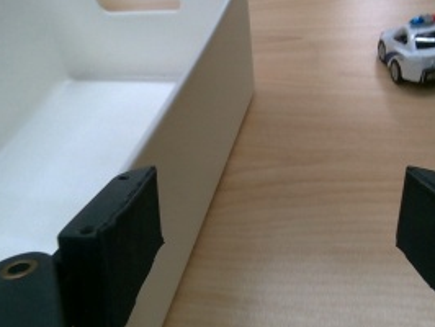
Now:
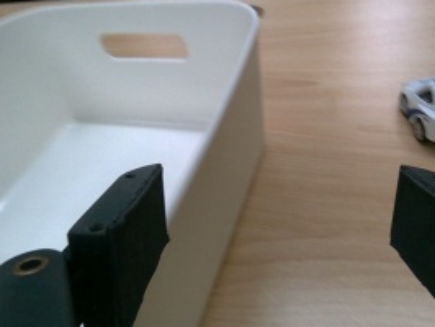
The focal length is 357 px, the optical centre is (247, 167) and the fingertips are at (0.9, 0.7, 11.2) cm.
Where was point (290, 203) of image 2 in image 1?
[277, 138]
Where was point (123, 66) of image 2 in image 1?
[117, 20]
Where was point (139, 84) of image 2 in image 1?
[133, 38]
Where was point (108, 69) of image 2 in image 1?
[103, 24]
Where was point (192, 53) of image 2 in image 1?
[183, 3]
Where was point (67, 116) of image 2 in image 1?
[62, 75]
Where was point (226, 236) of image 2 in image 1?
[217, 169]
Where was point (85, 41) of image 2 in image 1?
out of view
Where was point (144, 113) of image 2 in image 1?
[137, 69]
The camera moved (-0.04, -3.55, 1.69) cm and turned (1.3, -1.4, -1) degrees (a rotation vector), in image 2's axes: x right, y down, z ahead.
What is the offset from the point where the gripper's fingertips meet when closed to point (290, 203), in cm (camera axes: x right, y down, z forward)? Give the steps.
In image 1: (277, 138)
Lens distortion: small
With the camera's turn undone = (277, 138) rotated by (-1.3, 1.4, 1) degrees = (286, 147)
Shift in y = 147 − 203 = -56 px
Pixels from centre = 147 − 167 = -20 px
Depth = (focal length × move down − pixels from centre × move ahead) ÷ shift = (357 × (-3.55) − (-20) × 1.69) ÷ (-56) = (-1267.35 − (-33.8)) ÷ (-56) = -1233.55 ÷ (-56) = 22.0 cm
Right of the camera = (x − centre x) × depth ÷ focal length = (290 − 247) × 22.0 ÷ 357 = 2.6 cm
Down from the camera = (y − centre y) × depth ÷ focal length = (203 − 167) × 22.0 ÷ 357 = 2.2 cm
Offset = (right, down, depth) − fingertips = (2.6, 2.2, 22.0) − (0.9, 0.7, 11.2) = (1.7, 1.5, 10.8) cm
Is that point where the fingertips would close? no
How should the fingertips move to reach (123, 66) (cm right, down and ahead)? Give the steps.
In image 1: (117, 20)
Lens distortion: small
With the camera's turn undone = (117, 20) rotated by (-1.3, 1.4, 1) degrees = (130, 28)
Shift in y = 28 − 66 = -38 px
Pixels from centre = 28 − 167 = -139 px
Depth = (focal length × move down − pixels from centre × move ahead) ÷ shift = (357 × (-3.55) − (-139) × 1.69) ÷ (-38) = (-1267.35 − (-234.91)) ÷ (-38) = -1032.44 ÷ (-38) = 27.2 cm
Right of the camera ≈ -9.5 cm
Down from the camera ≈ -7.8 cm
Offset = (right, down, depth) − fingertips = (-9.5, -7.8, 27.2) − (0.9, 0.7, 11.2) = (-10.4, -8.5, 16.0) cm
Is that point where the fingertips would close? no
